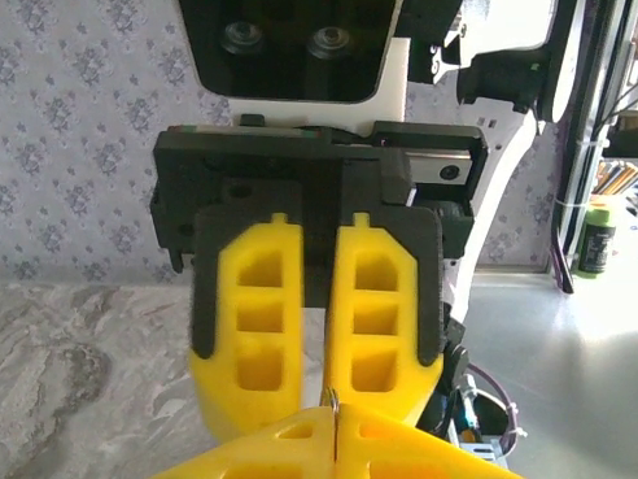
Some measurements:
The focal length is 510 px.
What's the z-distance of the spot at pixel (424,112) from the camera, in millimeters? 647 millimeters
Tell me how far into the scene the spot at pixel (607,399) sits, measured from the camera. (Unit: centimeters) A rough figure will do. 54 centimeters
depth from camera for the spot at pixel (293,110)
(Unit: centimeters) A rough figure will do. 16 centimeters
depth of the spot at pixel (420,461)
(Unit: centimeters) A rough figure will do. 7 centimeters
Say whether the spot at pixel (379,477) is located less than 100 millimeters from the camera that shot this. Yes
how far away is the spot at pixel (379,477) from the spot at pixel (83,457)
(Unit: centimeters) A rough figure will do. 49 centimeters
